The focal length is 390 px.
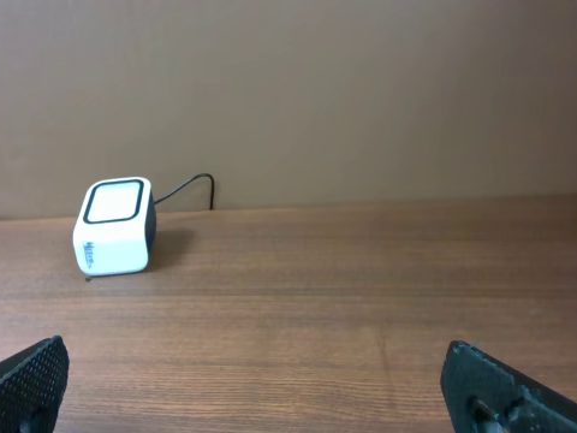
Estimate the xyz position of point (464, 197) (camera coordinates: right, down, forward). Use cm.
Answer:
(27.0, -2.9, 62.6)

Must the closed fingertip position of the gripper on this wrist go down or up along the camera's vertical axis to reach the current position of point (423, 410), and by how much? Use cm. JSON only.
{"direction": "down", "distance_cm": 10.7}

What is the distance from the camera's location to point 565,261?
46.1cm

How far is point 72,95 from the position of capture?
1.824ft

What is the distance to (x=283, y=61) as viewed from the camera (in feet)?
1.765

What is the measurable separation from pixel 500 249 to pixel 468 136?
18.1 cm

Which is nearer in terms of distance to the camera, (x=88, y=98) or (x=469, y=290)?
(x=469, y=290)

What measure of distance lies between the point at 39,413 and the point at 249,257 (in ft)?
1.371

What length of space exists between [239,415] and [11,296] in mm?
335

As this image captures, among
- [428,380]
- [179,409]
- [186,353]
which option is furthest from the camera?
[186,353]

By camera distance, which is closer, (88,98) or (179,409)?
(179,409)

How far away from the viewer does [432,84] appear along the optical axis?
552 millimetres

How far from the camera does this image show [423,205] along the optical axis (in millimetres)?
614

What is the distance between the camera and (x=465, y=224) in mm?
552

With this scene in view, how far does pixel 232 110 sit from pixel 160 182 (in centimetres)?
16.8

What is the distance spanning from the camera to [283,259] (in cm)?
49.0

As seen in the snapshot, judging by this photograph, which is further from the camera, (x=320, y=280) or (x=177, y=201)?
(x=177, y=201)

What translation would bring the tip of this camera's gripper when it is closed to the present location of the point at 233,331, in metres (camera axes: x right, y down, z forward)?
(-0.045, 0.076, 0.280)

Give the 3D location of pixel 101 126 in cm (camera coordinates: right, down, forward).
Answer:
(-28.9, -13.8, 57.7)

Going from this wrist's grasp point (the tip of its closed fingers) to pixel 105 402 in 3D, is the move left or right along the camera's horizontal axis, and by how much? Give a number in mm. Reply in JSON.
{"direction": "left", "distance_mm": 139}

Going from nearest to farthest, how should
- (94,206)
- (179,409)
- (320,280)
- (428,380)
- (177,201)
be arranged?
(179,409), (428,380), (320,280), (94,206), (177,201)

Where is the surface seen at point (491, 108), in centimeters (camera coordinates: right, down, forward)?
(28.1, -15.0, 56.7)

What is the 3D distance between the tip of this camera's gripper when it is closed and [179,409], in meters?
0.243

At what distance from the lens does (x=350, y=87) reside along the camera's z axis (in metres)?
0.553

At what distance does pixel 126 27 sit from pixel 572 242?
2.087ft

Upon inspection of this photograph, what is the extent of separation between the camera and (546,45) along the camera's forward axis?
1.740 ft

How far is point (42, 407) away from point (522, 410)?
0.311 ft
